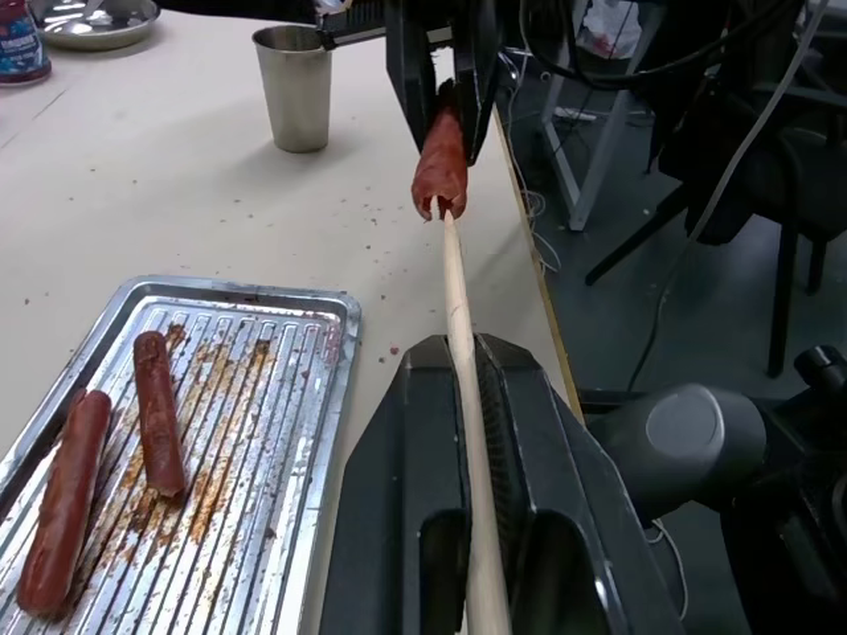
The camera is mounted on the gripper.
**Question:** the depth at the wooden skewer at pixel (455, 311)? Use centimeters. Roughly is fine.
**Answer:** Depth: 11 centimeters.

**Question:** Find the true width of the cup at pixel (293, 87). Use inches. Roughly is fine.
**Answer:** Close to 2 inches.

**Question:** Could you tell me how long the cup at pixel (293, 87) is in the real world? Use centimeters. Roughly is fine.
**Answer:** That's around 10 centimeters.

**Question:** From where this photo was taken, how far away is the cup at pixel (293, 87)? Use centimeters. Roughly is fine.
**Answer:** The camera is 41 centimeters from the cup at pixel (293, 87).

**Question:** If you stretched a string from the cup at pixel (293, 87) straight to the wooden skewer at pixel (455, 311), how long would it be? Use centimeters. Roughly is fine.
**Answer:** It comes to 37 centimeters.

